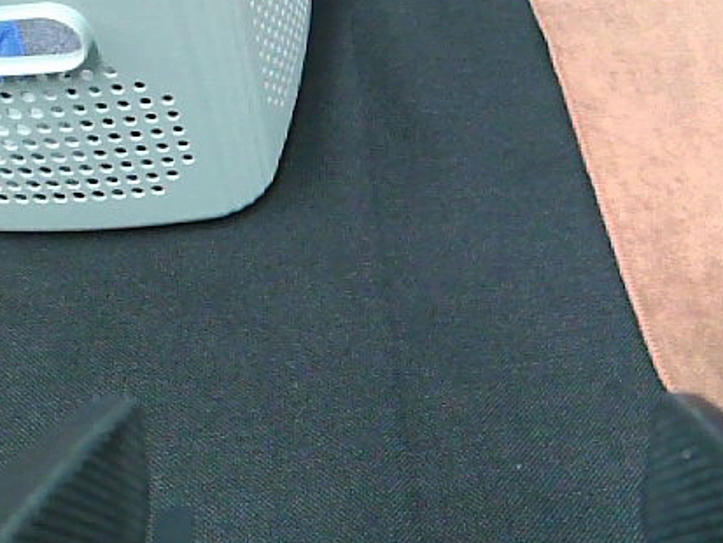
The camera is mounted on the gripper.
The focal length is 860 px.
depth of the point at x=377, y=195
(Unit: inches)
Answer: It's about 19.0 inches away.
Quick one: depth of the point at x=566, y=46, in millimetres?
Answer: The depth is 551 millimetres.
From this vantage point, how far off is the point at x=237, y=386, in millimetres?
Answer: 415 millimetres, roughly.
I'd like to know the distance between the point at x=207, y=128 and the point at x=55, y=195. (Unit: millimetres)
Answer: I get 92 millimetres.
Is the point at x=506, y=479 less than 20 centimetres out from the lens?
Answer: nope
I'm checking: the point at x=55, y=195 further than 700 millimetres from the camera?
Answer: nope
